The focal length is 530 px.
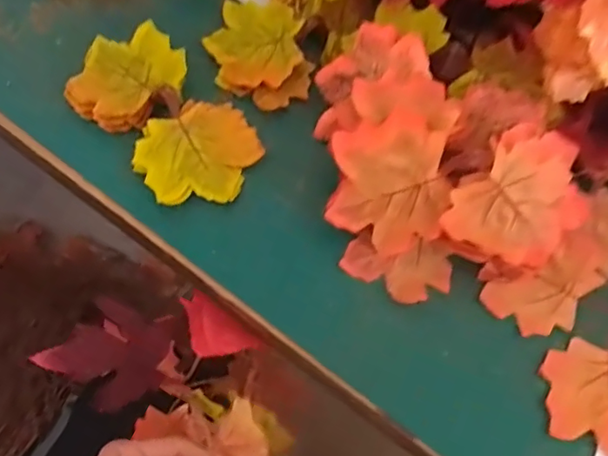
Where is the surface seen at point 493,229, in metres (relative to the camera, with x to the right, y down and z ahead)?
(0.129, 0.002, 0.390)

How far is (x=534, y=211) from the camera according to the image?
1.276 feet

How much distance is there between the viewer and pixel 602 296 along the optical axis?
416mm

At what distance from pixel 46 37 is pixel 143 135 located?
135 millimetres

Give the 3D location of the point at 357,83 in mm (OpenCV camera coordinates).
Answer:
(37, -102, 402)

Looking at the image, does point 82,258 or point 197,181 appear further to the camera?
point 82,258

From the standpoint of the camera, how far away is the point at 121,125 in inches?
16.54

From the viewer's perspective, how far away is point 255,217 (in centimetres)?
41.2

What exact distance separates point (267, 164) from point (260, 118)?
4.5 centimetres

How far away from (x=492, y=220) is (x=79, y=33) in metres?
0.373

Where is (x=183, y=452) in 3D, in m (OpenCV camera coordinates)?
(-0.078, 0.145, 0.328)

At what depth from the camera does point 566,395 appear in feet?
1.253

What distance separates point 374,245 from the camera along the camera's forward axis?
408 millimetres

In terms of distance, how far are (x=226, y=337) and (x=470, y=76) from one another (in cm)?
28.1

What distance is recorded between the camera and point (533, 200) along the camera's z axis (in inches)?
15.14

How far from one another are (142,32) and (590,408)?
0.440 meters

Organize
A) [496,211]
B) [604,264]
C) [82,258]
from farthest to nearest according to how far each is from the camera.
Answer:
[82,258] > [604,264] > [496,211]

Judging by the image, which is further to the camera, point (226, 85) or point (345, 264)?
point (226, 85)

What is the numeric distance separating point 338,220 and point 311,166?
0.062 metres

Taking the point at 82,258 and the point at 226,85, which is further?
the point at 82,258

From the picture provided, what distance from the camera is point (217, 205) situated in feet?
1.340

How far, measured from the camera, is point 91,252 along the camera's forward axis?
102.9 cm

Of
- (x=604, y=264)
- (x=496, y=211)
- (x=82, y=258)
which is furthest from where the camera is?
(x=82, y=258)
